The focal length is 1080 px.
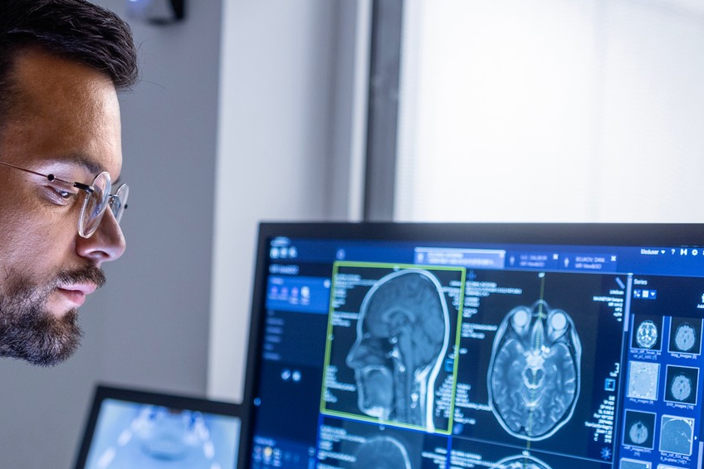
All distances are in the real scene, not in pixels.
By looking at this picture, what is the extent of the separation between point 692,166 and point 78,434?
1204 mm

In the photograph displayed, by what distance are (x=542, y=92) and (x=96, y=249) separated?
808mm

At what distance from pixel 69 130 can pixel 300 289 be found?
32 cm

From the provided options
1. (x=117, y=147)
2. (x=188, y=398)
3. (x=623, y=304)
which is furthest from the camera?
(x=188, y=398)

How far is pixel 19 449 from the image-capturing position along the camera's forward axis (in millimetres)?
2175

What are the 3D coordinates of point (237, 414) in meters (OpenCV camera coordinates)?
(-0.15, 0.24, 1.42)

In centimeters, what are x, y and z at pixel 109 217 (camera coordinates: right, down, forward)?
(-24, -2, 107)

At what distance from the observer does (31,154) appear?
0.98m

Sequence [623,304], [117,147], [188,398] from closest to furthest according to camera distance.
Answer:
1. [623,304]
2. [117,147]
3. [188,398]

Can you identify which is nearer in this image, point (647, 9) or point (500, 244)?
point (500, 244)

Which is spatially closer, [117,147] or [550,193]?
[117,147]

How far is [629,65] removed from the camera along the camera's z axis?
151 cm

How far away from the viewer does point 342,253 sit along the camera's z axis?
45.5 inches

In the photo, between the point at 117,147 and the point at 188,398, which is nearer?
the point at 117,147

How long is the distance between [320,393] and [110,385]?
548mm

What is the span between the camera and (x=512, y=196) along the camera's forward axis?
1.64 m

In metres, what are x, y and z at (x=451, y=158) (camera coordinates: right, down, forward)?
(0.16, -0.12, 1.71)

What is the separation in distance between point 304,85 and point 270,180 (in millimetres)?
166

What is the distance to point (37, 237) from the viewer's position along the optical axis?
100 cm

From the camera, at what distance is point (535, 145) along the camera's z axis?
1.61 metres

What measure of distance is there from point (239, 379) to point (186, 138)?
381 mm

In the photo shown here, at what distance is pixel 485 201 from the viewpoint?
1.67 meters

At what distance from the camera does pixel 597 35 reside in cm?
155
